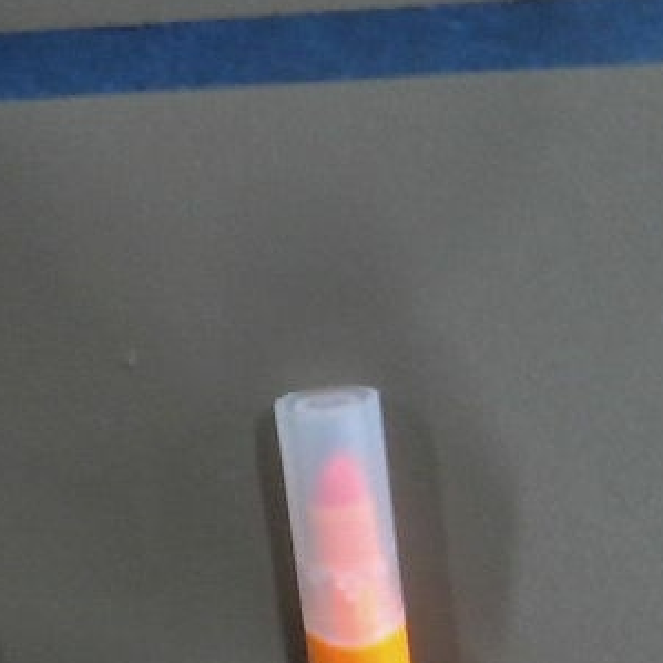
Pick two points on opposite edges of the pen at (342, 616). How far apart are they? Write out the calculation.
Physical size ≈ 1.5 cm
Endpoints: (305, 621), (402, 610)
Apparent size = √((402 − 305)² + (621 − 610)²) = 98 px
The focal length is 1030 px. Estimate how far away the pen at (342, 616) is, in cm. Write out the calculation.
Depth = focal length × physical size ÷ apparent size = 1030 × 1.5 ÷ 98 = 15.8 cm
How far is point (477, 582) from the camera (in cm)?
16.5
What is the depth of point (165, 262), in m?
0.160
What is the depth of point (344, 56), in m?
0.153
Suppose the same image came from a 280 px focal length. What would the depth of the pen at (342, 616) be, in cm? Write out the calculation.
Depth = focal length × physical size ÷ apparent size = 280 × 1.5 ÷ 98 = 4.3 cm
